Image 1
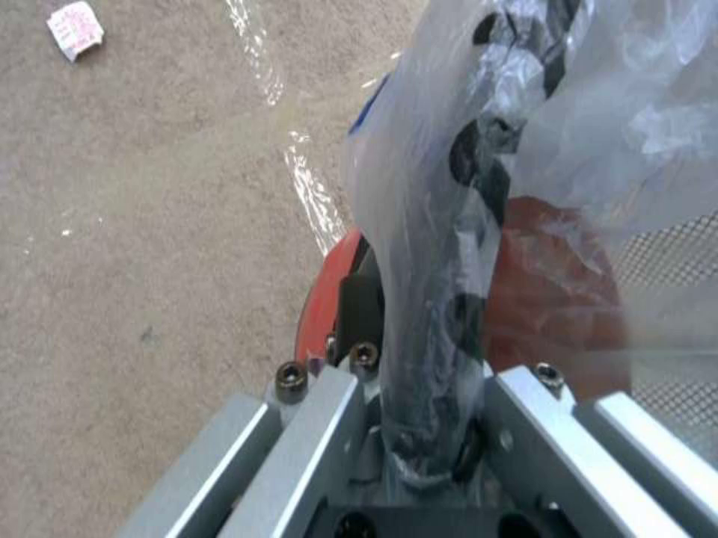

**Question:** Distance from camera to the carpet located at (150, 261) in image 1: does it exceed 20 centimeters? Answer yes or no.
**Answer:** Yes.

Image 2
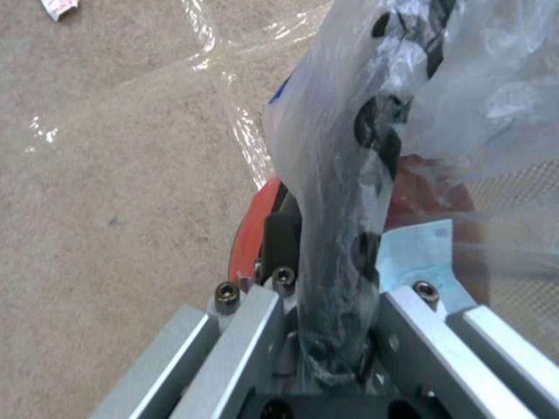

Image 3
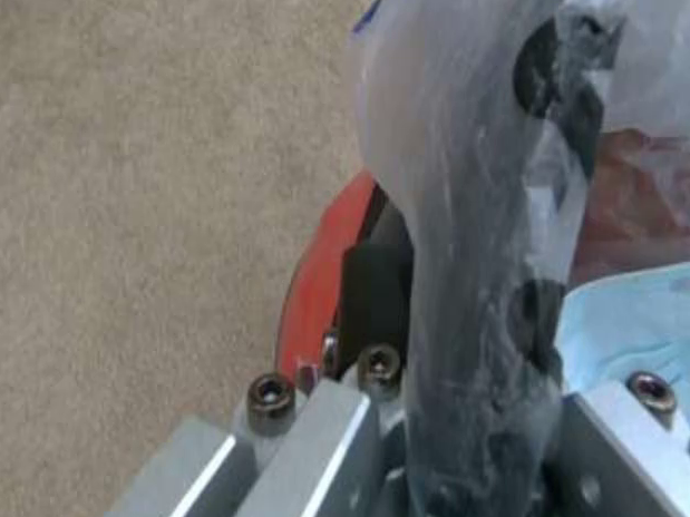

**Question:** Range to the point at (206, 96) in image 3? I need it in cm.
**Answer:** Approximately 43.9 centimeters.

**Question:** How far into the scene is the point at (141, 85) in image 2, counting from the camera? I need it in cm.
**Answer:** Approximately 45.1 centimeters.

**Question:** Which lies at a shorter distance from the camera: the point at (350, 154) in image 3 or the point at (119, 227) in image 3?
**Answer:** The point at (119, 227) in image 3.

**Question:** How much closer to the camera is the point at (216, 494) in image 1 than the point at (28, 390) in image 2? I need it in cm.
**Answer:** 26.9 centimeters.

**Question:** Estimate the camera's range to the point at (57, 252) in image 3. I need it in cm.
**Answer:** Approximately 39.1 centimeters.

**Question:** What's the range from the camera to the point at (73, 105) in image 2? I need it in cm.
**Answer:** Approximately 41.6 centimeters.

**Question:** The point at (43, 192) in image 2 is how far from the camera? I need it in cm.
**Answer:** Approximately 38.3 centimeters.

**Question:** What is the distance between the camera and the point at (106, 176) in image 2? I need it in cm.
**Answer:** Approximately 41.0 centimeters.

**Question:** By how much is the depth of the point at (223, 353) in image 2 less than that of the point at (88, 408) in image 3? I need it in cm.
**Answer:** 31.1 centimeters.

